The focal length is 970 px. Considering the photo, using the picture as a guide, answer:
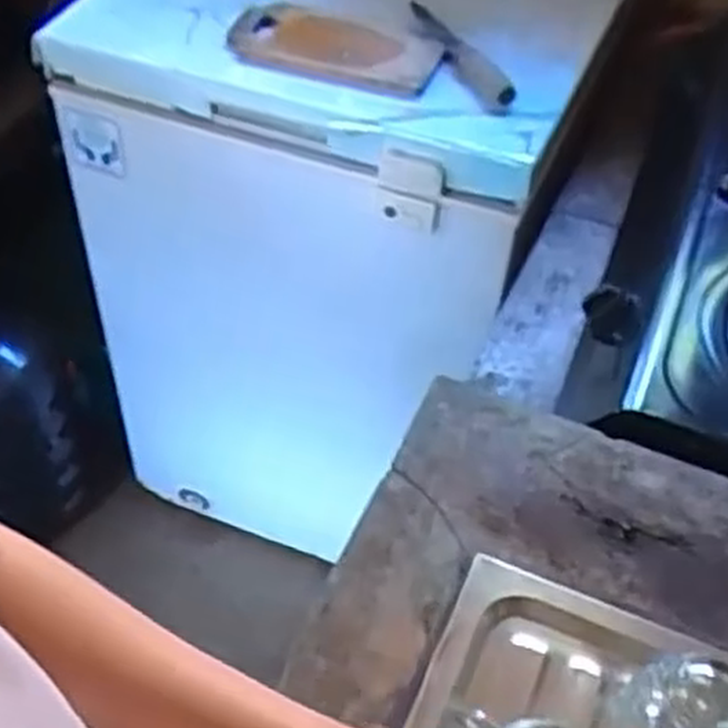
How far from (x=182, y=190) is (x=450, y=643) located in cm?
77.3

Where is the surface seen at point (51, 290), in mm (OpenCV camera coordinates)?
(-510, -118, 1591)

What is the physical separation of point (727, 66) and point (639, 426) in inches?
23.59

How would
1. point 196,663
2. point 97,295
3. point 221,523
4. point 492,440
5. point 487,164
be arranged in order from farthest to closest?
point 221,523 → point 97,295 → point 487,164 → point 492,440 → point 196,663

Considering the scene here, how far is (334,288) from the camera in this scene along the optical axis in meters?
1.189

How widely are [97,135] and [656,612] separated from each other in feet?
2.955

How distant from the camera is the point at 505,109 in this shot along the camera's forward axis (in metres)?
1.070

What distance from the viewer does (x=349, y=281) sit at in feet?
3.826

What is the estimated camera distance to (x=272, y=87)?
109.6cm

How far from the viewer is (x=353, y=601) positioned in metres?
0.599

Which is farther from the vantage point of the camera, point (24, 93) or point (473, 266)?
point (24, 93)

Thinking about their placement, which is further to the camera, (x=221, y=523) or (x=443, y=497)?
(x=221, y=523)

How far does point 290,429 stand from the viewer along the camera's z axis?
4.638ft

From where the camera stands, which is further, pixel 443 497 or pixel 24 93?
pixel 24 93

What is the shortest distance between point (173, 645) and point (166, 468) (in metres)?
1.232

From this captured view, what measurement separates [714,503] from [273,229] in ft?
2.143

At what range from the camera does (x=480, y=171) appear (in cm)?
102.8

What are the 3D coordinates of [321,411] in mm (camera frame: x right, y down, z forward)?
(-59, 68, 1358)

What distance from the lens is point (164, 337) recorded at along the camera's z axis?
1420 millimetres

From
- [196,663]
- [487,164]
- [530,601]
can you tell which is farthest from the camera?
[487,164]

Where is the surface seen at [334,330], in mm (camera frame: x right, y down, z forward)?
(-38, -40, 1235)

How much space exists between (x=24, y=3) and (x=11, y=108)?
0.164 m

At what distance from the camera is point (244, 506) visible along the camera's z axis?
1.592 m
